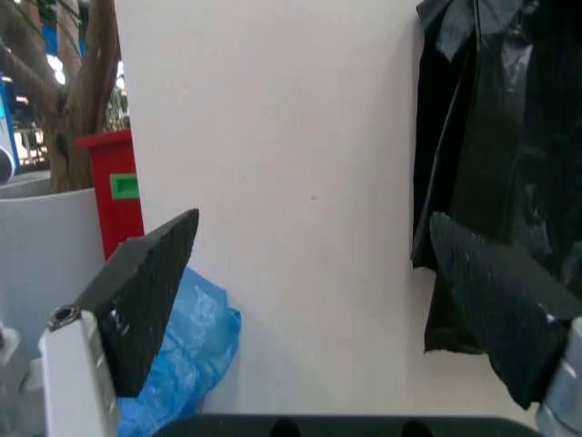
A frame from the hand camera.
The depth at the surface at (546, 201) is 14.9 inches.
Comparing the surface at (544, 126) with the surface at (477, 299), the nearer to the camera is the surface at (477, 299).
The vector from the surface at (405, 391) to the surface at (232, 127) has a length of 17.9 inches.
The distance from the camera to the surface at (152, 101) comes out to 17.3 inches.
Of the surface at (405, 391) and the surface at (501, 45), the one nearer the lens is the surface at (501, 45).
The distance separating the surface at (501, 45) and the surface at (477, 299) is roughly 13.8 inches.
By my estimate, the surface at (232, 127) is 17.5 inches from the camera.
